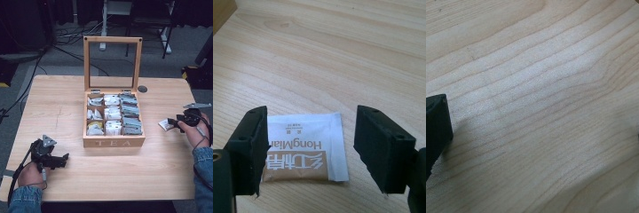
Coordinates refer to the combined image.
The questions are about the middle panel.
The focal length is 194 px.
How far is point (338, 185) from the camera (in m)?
0.13
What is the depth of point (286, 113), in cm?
15.5
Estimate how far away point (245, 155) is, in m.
0.07
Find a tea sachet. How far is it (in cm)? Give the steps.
Pixel: (305, 148)
Endpoints: (303, 115), (304, 178)
Size in pixels = sqrt((304 - 303)^2 + (178 - 115)^2) = 63 px
Real size: about 4.7 cm
Distance from the camera = focal length * real size / size in pixels = 194 * 4.7 / 63 = 14.5 cm
